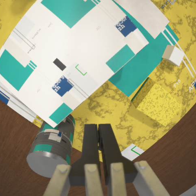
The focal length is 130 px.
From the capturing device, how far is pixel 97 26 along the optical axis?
0.124m

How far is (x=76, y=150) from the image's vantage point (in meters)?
1.384

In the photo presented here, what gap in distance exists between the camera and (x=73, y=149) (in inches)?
54.19

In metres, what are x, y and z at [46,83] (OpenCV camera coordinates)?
(-0.060, -0.018, 0.146)

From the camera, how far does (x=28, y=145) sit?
4.358 ft

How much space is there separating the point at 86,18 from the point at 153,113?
7.82 inches

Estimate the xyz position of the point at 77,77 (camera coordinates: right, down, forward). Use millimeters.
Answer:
(-24, -24, 146)

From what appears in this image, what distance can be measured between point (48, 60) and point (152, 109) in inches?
7.65

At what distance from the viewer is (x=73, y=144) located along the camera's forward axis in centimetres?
30.1

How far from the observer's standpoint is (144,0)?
18.0cm

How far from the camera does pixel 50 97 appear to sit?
15.3 centimetres

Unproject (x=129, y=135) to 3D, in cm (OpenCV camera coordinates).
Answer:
(7.7, 8.8, 30.0)

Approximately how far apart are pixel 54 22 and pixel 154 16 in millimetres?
183

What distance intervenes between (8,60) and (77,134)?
0.707ft

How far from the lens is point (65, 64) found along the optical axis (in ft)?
0.455

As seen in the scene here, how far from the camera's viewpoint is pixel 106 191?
190.6 cm

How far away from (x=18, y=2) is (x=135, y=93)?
0.946 feet
